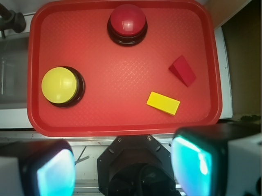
Could you tell me the width of the yellow wedge located at column 163, row 103, in inches? Round it. Just the number. Answer: 1
Estimate how far from the lens the yellow wedge located at column 163, row 103 is. Give it in inches. Round it. Just the number. Answer: 11
